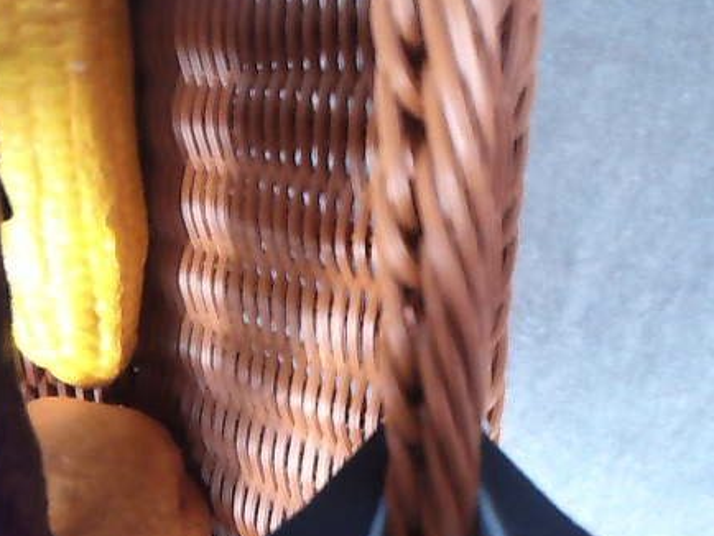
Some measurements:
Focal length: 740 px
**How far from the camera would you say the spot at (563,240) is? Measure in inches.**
11.8 inches

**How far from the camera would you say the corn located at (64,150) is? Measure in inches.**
8.1 inches

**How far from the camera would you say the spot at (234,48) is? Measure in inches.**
7.8 inches

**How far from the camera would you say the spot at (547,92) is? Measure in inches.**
11.6 inches

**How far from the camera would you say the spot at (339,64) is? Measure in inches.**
7.0 inches

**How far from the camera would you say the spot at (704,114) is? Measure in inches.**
10.7 inches

